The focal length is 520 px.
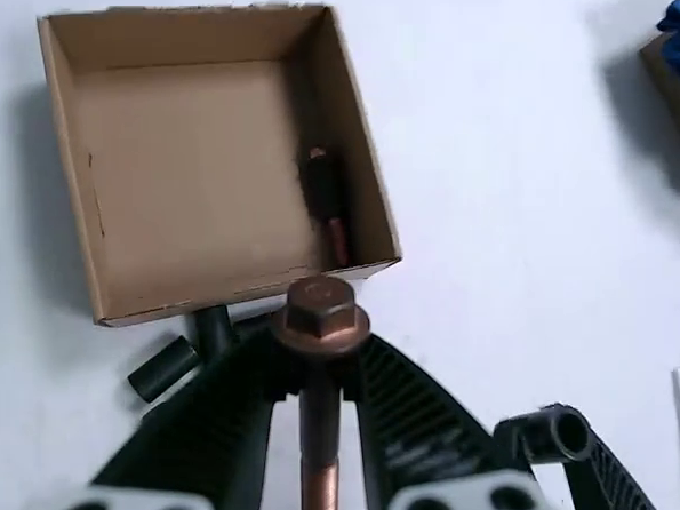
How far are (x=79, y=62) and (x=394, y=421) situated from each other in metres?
0.276

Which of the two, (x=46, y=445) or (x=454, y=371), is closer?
(x=46, y=445)

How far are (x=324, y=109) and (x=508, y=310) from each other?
0.174 meters

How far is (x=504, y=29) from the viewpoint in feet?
1.248

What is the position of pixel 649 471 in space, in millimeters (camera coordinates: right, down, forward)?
(205, 144, 345)

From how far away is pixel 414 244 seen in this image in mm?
330

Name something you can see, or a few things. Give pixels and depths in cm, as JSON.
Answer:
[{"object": "copper hex-head bolt", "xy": [319, 446], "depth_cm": 13.4}]

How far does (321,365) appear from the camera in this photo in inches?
4.58

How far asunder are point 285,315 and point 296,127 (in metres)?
0.219

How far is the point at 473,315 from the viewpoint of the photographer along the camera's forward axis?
33.3 cm

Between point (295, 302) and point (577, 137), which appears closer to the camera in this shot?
point (295, 302)

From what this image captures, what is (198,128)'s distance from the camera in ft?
0.990

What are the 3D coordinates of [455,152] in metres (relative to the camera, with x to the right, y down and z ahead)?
(0.078, -0.069, 0.350)

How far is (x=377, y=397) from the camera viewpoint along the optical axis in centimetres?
10.2

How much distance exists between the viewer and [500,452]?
8.6 cm

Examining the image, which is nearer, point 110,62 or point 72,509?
point 72,509

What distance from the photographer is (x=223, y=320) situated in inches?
10.94

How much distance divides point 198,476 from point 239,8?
25.7 centimetres
